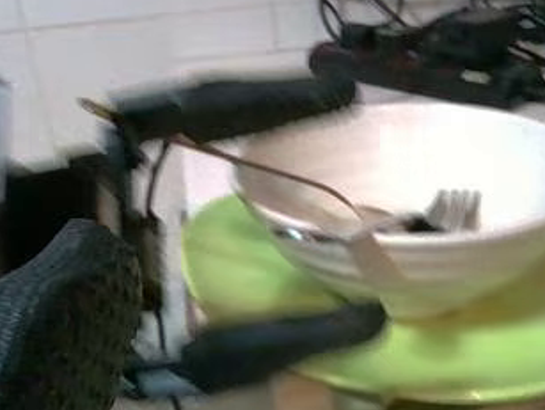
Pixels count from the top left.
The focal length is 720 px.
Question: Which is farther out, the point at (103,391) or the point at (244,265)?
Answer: The point at (244,265)

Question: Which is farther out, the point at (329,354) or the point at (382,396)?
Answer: The point at (382,396)

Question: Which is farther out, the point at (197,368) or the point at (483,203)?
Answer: The point at (483,203)

